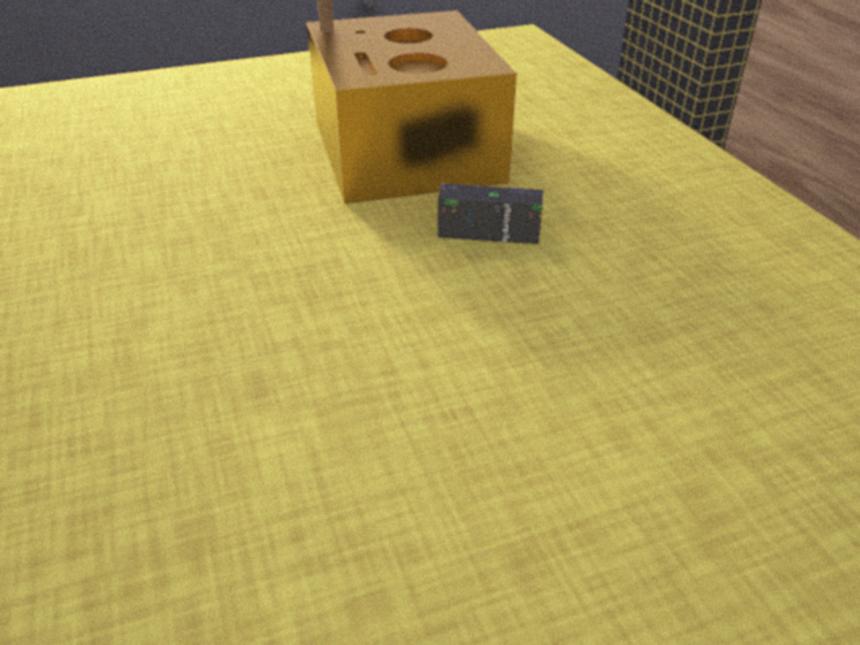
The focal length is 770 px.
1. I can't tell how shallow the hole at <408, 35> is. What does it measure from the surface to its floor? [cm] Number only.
0.9
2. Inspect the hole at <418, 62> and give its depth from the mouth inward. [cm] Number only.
0.5
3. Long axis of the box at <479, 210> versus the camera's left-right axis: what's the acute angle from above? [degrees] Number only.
7
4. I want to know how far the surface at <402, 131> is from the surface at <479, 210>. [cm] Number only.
7.4
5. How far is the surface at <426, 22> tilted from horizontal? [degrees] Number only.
1
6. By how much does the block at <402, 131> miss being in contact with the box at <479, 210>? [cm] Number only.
3.8
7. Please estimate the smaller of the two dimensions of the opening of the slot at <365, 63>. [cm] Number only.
0.8
